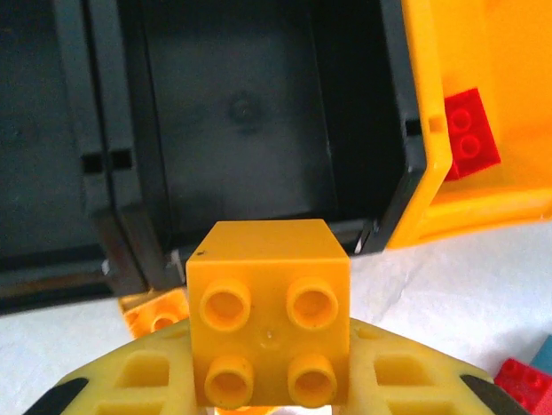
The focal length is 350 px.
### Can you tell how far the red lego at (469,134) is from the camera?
209mm.

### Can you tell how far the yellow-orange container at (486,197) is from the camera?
184mm.

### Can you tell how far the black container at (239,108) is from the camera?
202mm.

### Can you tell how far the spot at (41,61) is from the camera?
184mm.

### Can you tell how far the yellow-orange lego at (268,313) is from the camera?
65mm.

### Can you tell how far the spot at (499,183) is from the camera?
235mm.

